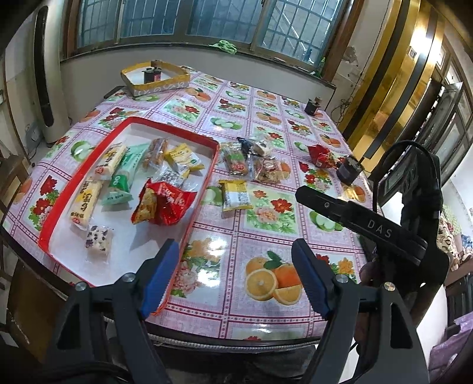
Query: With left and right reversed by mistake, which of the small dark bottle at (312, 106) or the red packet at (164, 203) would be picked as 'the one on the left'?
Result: the small dark bottle
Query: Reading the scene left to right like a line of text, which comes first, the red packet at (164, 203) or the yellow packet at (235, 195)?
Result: the red packet
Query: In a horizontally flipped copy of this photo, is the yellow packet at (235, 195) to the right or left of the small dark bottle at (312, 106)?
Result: right
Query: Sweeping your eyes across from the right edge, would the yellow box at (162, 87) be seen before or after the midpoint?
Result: after
